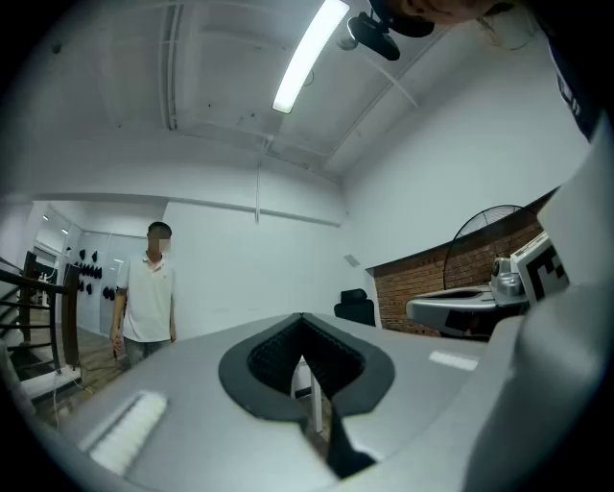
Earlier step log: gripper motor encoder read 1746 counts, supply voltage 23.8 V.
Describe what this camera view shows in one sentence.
A fisheye view of a white-walled room with a person in a white polo shirt standing on the left, a grey surface with a black-edged opening in the foreground, and a wire fan guard near a brick-patterned section on the right.
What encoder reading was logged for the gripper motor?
The gripper motor encoder read 1746 counts.
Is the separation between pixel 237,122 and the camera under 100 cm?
no
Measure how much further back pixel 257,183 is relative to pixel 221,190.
27 cm
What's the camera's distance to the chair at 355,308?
169 cm
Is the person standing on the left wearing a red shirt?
No, the shirt is white.
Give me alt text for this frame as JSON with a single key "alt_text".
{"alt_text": "Fisheye view over a grey surface with a black-rimmed opening, with a person in a white shirt standing in a white room"}
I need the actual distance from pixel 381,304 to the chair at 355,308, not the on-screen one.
42 cm
